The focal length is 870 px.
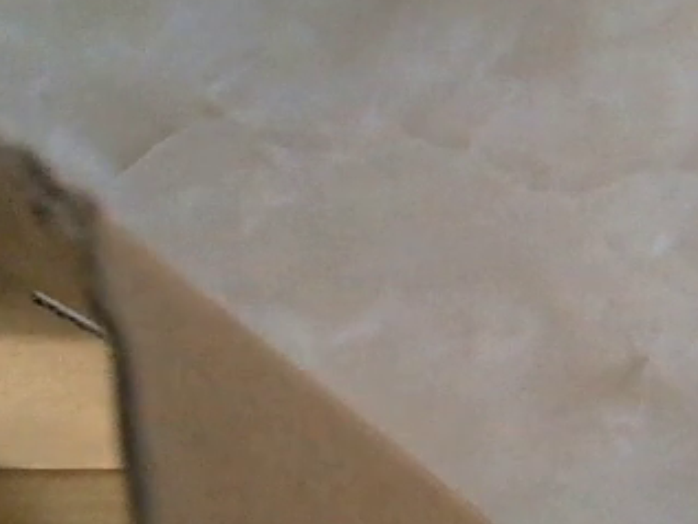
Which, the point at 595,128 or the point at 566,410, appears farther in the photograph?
the point at 595,128

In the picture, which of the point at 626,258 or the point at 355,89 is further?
the point at 355,89

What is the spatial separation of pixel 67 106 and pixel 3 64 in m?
0.03

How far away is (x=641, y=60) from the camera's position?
213mm

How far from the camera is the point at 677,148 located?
0.661 feet

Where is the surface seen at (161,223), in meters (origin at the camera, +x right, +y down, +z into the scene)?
(-0.047, -0.009, 0.234)

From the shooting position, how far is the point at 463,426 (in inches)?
7.53

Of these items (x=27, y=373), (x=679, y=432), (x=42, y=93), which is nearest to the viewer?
(x=679, y=432)

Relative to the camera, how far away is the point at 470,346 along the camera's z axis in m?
0.20

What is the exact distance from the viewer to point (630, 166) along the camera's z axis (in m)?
0.20

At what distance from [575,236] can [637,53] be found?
5.1 centimetres

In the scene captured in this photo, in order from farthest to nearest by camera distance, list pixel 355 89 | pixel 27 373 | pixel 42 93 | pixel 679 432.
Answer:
pixel 42 93
pixel 355 89
pixel 27 373
pixel 679 432

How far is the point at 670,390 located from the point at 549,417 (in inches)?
1.07

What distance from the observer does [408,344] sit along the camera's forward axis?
7.96 inches

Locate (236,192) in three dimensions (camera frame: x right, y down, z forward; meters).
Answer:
(-0.028, -0.017, 0.231)

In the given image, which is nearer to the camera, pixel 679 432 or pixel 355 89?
pixel 679 432

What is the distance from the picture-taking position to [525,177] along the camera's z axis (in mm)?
210

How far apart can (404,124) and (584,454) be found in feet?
0.31

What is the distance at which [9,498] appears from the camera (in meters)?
0.20

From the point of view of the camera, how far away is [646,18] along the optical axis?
0.22 meters

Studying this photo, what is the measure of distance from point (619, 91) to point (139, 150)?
0.13 metres

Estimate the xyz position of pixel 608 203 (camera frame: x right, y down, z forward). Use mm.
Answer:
(62, -14, 201)

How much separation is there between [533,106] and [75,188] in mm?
123
